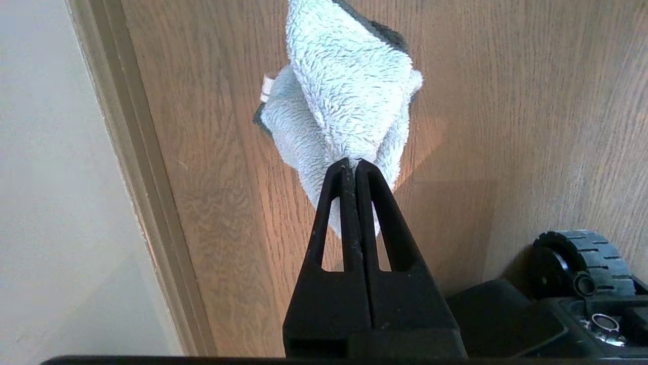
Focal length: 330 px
Between point (x=23, y=98) and point (x=245, y=263), which is further from where the shot was taken?
=> Between point (x=245, y=263) and point (x=23, y=98), the object deeper in the scene is point (x=245, y=263).
please estimate depth for the wall near (x=56, y=178)
=> The wall near (x=56, y=178) is at a depth of 31.2 cm.
Is point (x=180, y=71) in front of point (x=58, y=136), as seen from the camera?
=> no
Please tell me the depth of point (x=598, y=22) as seen from the camera.
=> Point (x=598, y=22) has a depth from the camera of 39.8 cm.
Could you check if point (x=231, y=247) is closer to the camera than 40 cm?
=> no
what's the real distance the wall near (x=56, y=178) to point (x=245, y=263)
=> Going straight from the wall near (x=56, y=178) to point (x=245, y=263) covers 30.8 cm.
